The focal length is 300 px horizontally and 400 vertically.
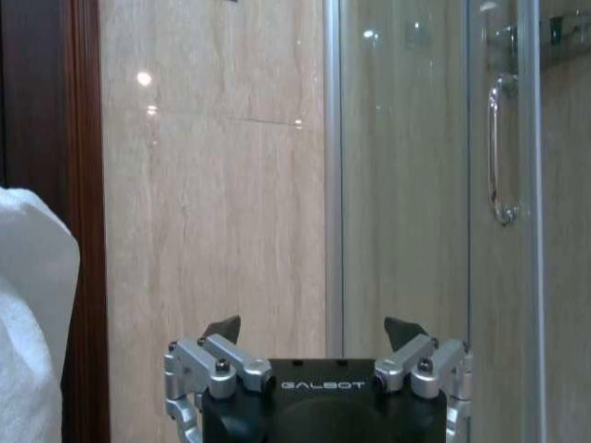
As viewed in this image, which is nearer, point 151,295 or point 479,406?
point 479,406

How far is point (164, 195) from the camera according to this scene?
25.72 inches

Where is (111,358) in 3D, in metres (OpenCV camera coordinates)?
(-0.378, 0.210, 0.622)

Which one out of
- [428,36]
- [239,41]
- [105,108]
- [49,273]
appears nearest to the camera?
[49,273]

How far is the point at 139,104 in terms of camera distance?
63.5 cm

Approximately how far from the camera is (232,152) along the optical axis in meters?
0.708

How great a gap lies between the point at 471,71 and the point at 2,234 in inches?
23.90

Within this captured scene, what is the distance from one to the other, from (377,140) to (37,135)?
0.733 meters

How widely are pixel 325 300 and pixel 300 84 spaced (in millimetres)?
427

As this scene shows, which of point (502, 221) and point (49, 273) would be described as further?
point (502, 221)

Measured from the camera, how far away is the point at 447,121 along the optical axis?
0.501m

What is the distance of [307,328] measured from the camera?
2.603 ft

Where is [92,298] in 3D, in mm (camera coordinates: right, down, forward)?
(-393, 112, 589)

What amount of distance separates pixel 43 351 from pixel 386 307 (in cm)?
57.7

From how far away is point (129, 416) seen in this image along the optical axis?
2.089 feet

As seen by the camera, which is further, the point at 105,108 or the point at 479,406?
the point at 105,108

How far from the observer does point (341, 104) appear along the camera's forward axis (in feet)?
2.533

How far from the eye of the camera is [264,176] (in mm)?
740

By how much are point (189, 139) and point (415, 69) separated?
480 millimetres

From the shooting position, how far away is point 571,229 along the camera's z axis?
0.929m

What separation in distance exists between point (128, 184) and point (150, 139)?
0.270ft

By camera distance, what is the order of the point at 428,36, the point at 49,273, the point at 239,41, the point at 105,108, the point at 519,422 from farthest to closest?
the point at 239,41
the point at 105,108
the point at 428,36
the point at 519,422
the point at 49,273

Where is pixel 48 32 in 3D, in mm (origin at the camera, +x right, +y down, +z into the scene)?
(-523, -300, 651)
